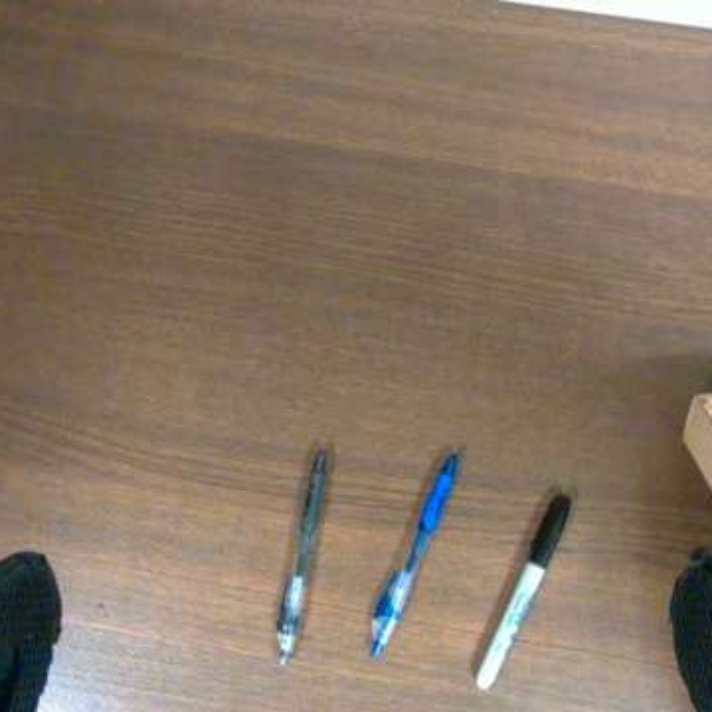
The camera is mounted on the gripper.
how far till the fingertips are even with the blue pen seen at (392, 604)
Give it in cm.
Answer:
Roughly 24.3cm.
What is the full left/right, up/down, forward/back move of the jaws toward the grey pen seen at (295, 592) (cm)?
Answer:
Approximately 5.3cm to the left, 26.3cm down and 25.0cm forward.
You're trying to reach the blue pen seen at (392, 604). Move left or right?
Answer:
The blue pen seen at (392, 604)? right.
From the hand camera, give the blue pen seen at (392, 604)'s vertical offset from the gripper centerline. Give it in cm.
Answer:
Roughly 26.6cm down.
